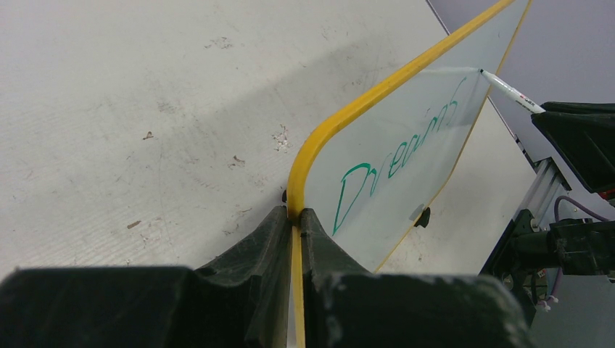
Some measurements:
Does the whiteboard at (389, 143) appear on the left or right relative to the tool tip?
right
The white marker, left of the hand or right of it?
right
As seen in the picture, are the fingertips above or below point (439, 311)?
above
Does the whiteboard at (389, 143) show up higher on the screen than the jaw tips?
yes
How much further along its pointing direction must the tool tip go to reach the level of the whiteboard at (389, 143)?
~0.057 m
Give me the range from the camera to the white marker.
~0.281 m
